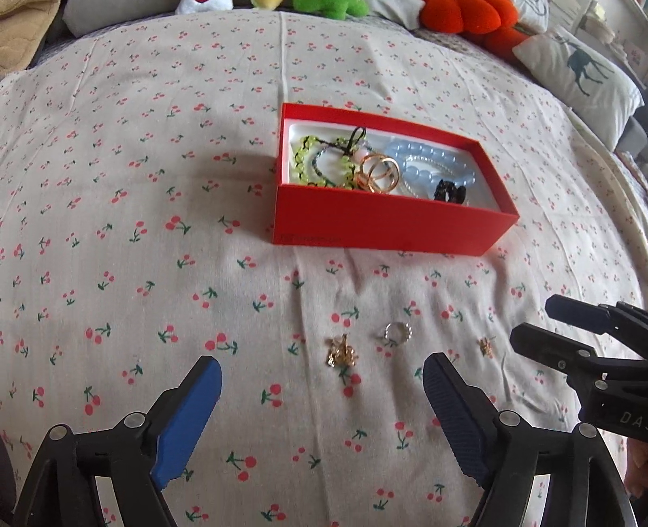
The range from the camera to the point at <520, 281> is 22 centimeters.
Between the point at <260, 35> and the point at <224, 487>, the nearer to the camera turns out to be the point at <224, 487>.
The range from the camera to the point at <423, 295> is 20 centimeters.
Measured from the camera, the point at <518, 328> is 14 centimeters away.
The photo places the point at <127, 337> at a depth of 15 centimeters.
